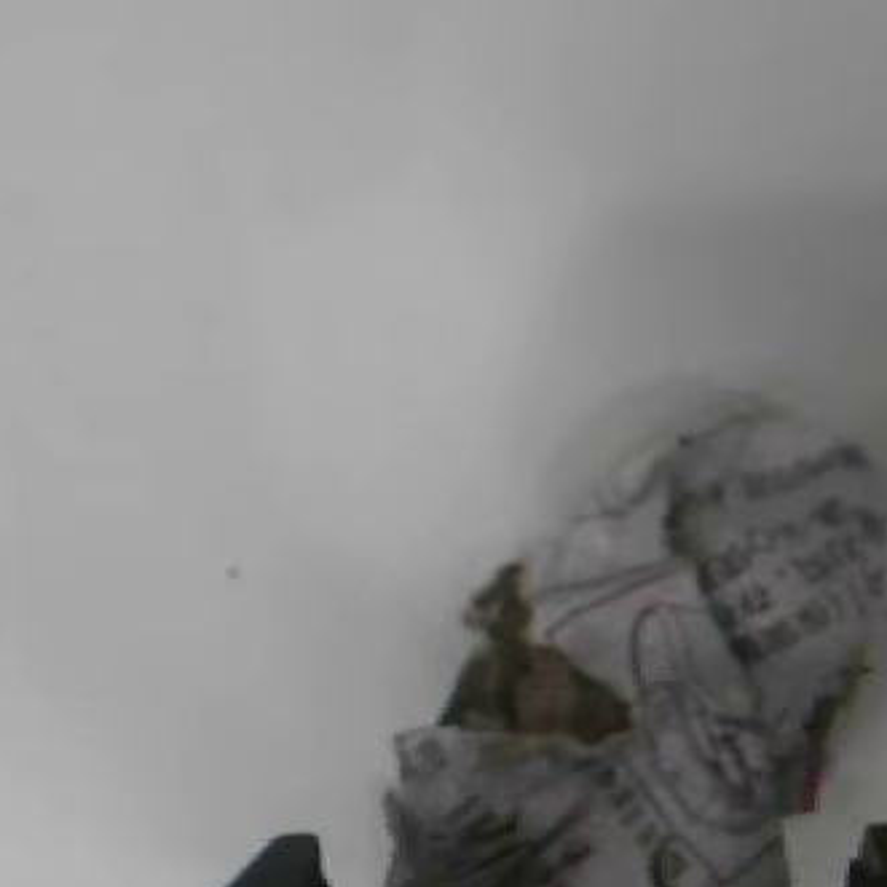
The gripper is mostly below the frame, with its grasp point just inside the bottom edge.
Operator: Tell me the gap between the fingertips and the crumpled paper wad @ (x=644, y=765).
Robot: The distance separating the crumpled paper wad @ (x=644, y=765) from the fingertips is 16mm.
